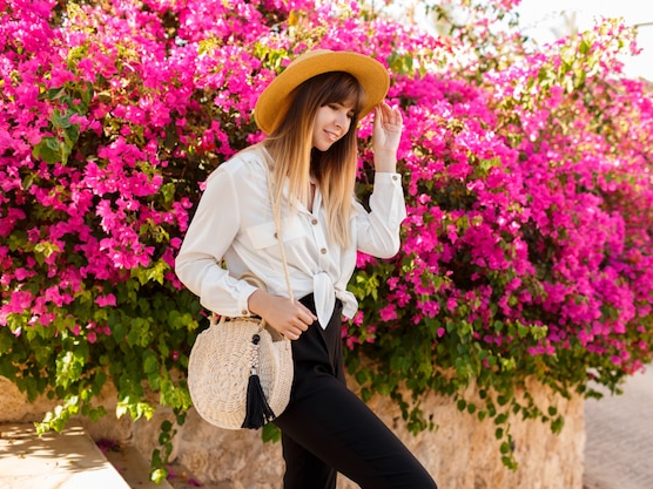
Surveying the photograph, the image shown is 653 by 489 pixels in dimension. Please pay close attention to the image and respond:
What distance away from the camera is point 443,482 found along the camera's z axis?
484cm

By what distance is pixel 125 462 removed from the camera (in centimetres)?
347

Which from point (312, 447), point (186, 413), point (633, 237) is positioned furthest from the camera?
point (633, 237)

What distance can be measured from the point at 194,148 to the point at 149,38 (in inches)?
24.2

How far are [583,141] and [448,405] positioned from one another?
2.39 metres

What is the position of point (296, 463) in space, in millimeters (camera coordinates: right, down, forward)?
(-98, 719, 2406)

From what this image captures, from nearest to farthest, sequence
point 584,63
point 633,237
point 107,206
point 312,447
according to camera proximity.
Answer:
1. point 312,447
2. point 107,206
3. point 584,63
4. point 633,237

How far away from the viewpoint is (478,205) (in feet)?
13.4

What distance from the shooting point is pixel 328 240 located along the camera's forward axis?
2312mm

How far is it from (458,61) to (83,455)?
11.8ft

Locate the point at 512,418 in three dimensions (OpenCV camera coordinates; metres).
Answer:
(1.31, 1.22, 5.16)

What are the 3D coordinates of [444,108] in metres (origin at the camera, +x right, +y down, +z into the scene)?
(0.64, -0.73, 3.96)

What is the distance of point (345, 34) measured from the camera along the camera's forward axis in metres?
3.87

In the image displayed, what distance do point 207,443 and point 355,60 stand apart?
7.69 ft

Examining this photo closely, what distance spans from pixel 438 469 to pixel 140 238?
2666 millimetres

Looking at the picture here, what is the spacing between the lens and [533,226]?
4.60 metres

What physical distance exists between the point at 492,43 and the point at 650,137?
5.83 ft

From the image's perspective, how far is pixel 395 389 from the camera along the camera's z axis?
4238 mm

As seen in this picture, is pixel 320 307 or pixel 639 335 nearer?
pixel 320 307

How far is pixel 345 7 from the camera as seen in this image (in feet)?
13.0

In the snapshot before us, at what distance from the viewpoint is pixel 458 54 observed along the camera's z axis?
5.16m

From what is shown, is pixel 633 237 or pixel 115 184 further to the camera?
pixel 633 237

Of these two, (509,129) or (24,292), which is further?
(509,129)
